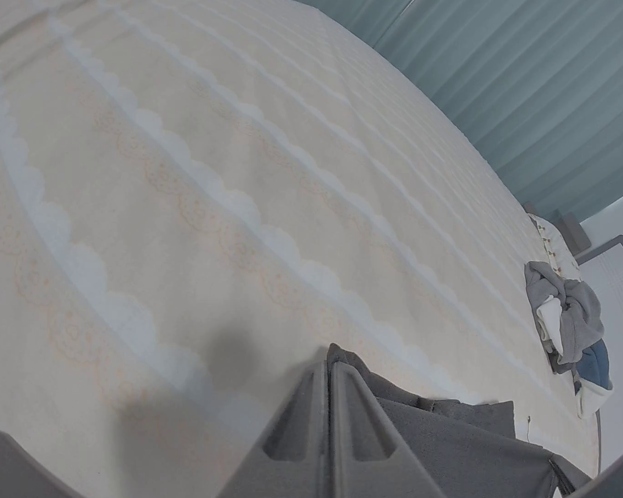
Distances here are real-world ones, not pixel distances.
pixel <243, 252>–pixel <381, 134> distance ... 25 centimetres
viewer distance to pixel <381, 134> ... 28 centimetres
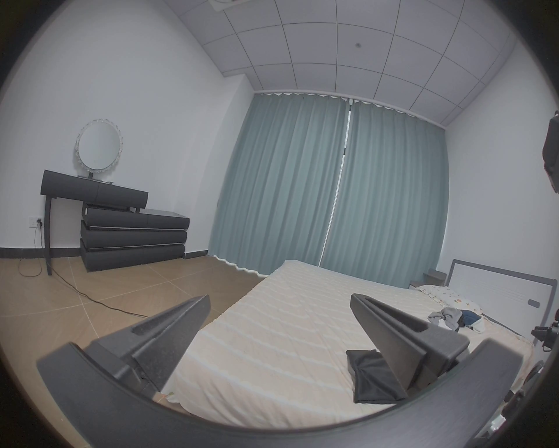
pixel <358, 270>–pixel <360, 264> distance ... 8 centimetres
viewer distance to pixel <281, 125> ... 204 centimetres
